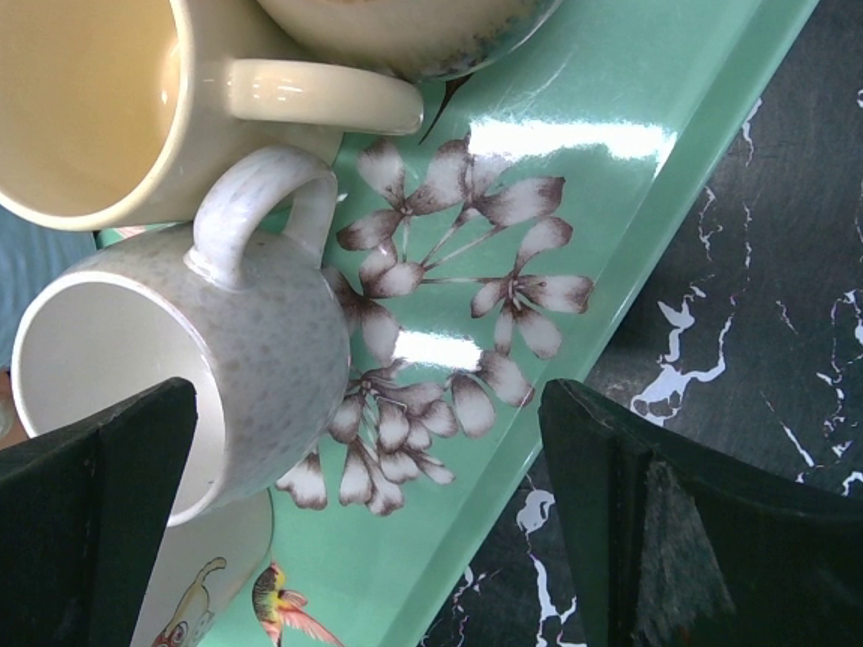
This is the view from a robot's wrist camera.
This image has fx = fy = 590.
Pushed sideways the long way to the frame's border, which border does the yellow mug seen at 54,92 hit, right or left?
right
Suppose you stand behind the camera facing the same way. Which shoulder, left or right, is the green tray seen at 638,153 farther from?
left
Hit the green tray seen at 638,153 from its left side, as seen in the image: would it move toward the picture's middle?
no
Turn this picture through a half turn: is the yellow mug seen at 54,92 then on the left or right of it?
right
